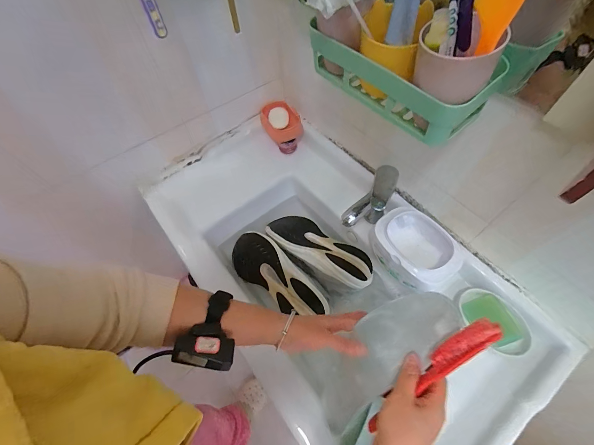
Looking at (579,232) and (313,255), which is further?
(313,255)

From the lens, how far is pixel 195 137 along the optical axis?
0.712 m

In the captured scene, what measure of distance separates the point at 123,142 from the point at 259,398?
3.214 ft

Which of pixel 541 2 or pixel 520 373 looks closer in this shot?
pixel 541 2

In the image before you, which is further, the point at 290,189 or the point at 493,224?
the point at 290,189

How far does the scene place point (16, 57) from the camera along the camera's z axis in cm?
50.1

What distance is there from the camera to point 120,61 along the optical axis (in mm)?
534

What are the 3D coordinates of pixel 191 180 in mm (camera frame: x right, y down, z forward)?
(-282, -112, 745)

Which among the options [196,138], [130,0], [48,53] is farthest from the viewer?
[196,138]

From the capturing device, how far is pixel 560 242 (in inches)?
15.96

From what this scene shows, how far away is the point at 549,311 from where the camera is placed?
1.577ft

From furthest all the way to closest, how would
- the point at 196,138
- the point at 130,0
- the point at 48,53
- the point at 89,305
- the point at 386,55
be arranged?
the point at 196,138 → the point at 48,53 → the point at 130,0 → the point at 386,55 → the point at 89,305

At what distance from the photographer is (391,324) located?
400 mm

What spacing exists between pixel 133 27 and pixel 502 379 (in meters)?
0.856

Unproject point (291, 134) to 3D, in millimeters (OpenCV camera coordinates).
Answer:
(-15, -232, 728)

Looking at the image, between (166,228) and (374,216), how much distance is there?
492 mm

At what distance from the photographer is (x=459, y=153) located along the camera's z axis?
44.4cm

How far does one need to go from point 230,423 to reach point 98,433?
32.89 inches

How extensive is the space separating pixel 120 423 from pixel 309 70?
76.7 centimetres

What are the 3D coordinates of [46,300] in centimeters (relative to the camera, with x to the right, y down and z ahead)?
(-23.3, 7.3, 25.9)

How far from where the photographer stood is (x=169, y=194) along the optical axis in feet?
2.357

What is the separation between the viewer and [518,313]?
49.4 centimetres

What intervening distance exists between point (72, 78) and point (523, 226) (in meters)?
0.842
